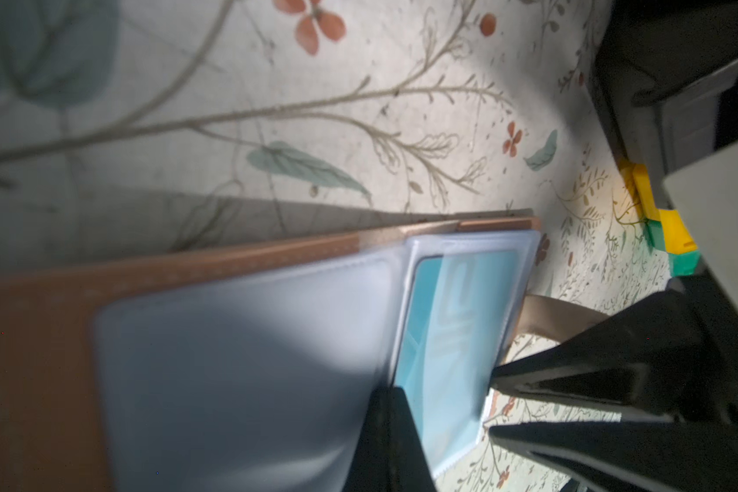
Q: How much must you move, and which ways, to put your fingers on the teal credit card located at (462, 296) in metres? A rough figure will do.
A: right 0.03, then up 0.02, then forward 0.03
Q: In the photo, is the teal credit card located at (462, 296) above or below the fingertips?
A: above
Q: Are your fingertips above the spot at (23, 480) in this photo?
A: yes
